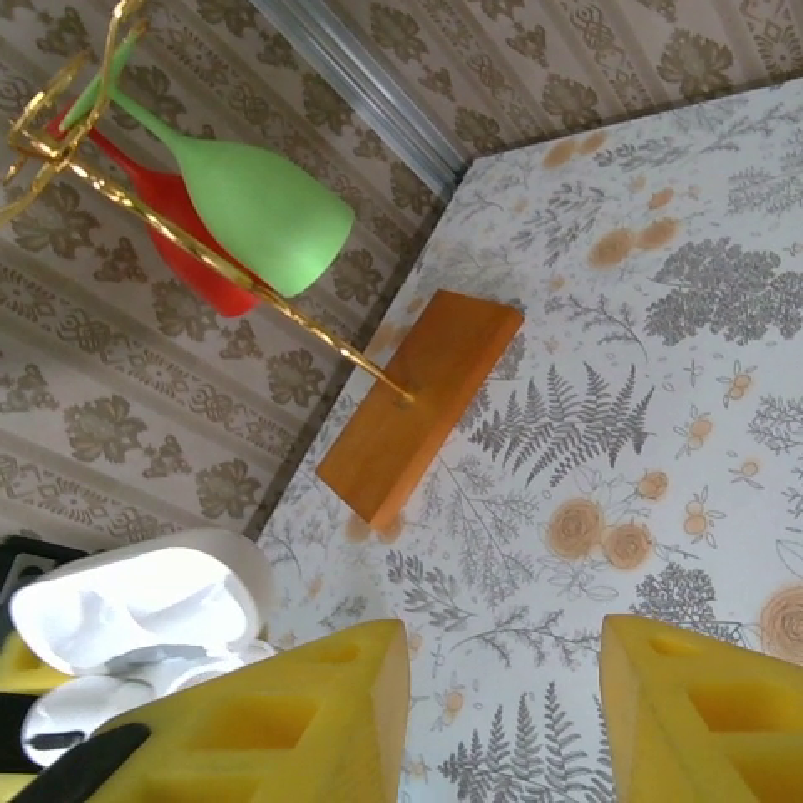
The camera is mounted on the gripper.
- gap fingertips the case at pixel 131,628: 7.1 cm.
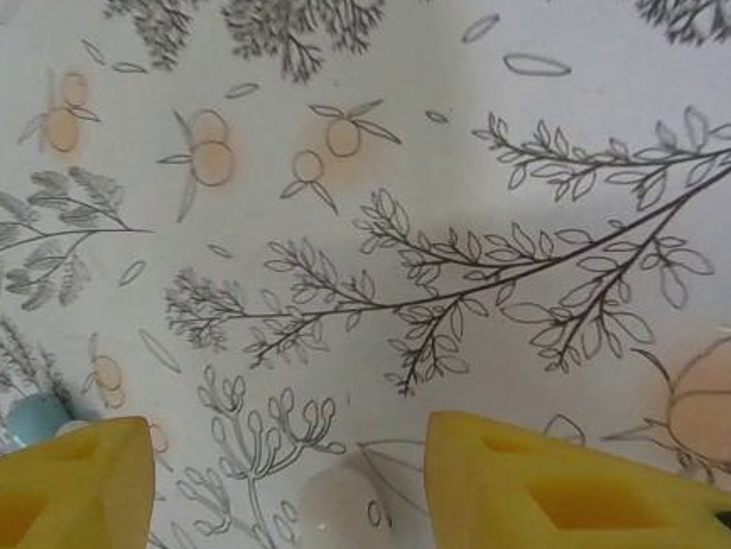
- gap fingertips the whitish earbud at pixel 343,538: 3.3 cm.
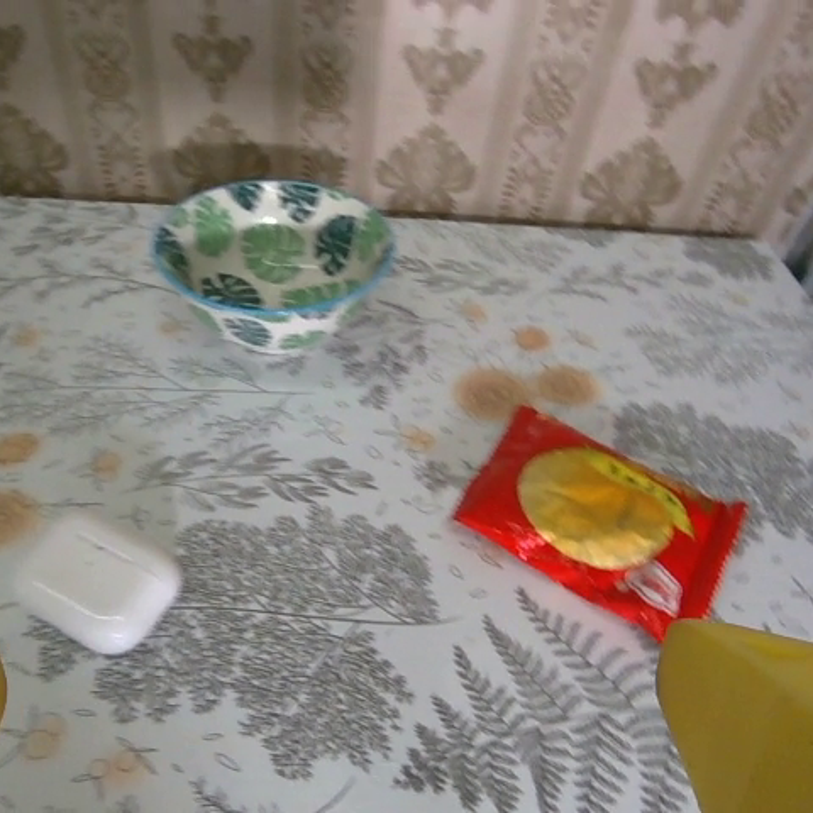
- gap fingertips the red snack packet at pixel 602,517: 20.7 cm.
